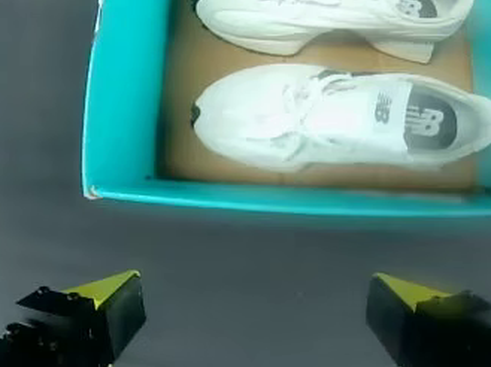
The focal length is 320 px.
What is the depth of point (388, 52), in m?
0.333
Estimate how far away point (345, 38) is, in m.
0.326
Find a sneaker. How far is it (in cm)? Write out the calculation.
Position in the image: (275, 117)
Edge pixels: (346, 73), (346, 163)
Span in pixels = 163 − 73 = 90 px
Physical span ≈ 7.7 cm
Distance from the camera = focal length × physical span / span in pixels = 320 × 7.7 / 90 = 27.4 cm
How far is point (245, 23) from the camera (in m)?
0.296
